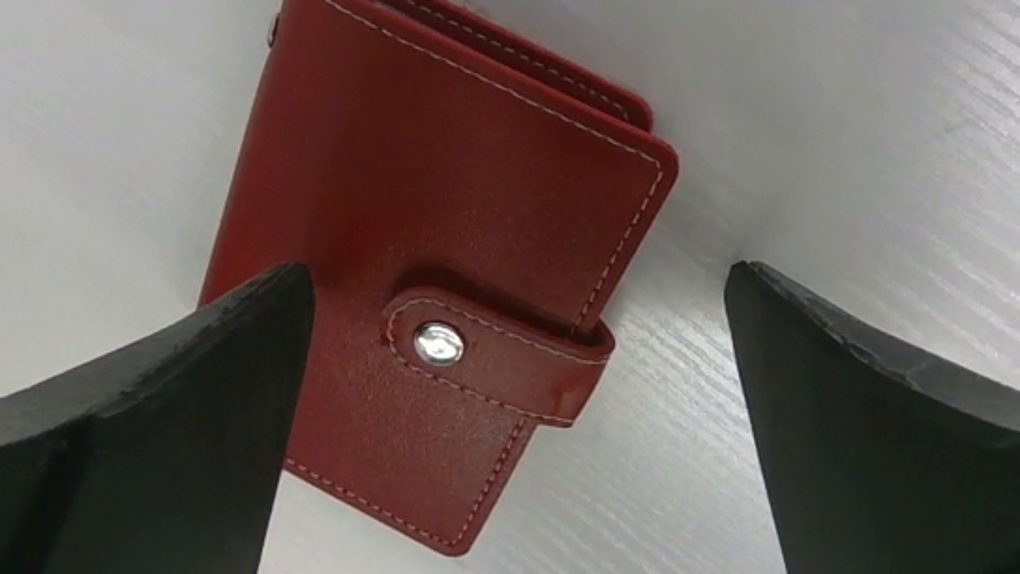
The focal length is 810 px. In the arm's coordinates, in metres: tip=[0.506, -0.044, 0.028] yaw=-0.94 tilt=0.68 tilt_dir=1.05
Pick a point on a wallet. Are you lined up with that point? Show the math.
Wallet: at (460, 169)
Going straight down, the gripper lands at: (516, 277)
Error right in the picture ~ -0.009 m
Error up in the picture ~ 0.020 m
Picture right, in the arm's axes = (cos(yaw), sin(yaw)) = (cos(-0.94), sin(-0.94)) = (0.590, -0.808)
Picture up, in the arm's axes = (-sin(yaw), cos(yaw)) = (0.808, 0.590)
Move = error right * picture right + error up * picture up = -0.009 * (0.590, -0.808) + 0.020 * (0.808, 0.590) = (0.011, 0.019) m
Goal = tip + move = (0.506, -0.044) + (0.011, 0.019) = (0.517, -0.025) m
Length of the move = sqrt(0.011**2 + 0.019**2) = 0.022 m
Lined up (within 0.02 m)? 0.022 >= 0.02, so no
